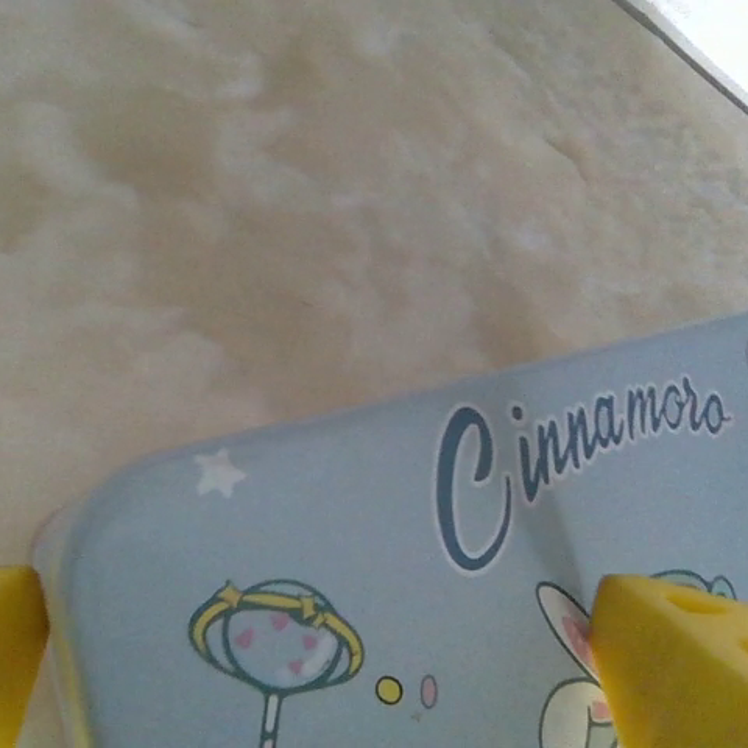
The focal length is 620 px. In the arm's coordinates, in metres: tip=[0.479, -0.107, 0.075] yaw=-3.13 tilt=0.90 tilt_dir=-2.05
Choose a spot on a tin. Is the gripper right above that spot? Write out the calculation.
Tin: at (480, 515)
Where the gripper would land: (319, 602)
Error right in the picture ≈ 0.013 m
Error up in the picture ≈ 0.013 m
Picture right, in the arm's axes = (cos(yaw), sin(yaw)) = (cos(-3.13), sin(-3.13)) = (-1.000, -0.012)
Picture up, in the arm's axes = (-sin(yaw), cos(yaw)) = (0.012, -1.000)
Move = error right * picture right + error up * picture up = 0.013 * (-1.000, -0.012) + 0.013 * (0.012, -1.000) = (-0.013, -0.013) m
Target = tip + move = (0.479, -0.107) + (-0.013, -0.013) = (0.466, -0.120) m
Distance to move = sqrt((-0.013)^2 + (-0.013)^2) = 0.018 m
Lined up (within 0.02 m)? 0.018 < 0.02, so yes
